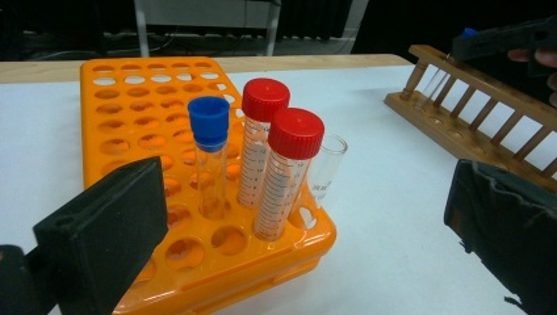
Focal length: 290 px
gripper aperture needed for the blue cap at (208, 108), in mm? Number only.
14

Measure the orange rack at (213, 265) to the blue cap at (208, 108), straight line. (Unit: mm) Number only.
75

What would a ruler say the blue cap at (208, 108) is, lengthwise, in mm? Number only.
23

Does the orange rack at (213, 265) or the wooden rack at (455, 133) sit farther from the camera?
wooden rack

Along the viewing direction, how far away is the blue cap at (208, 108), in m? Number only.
0.115

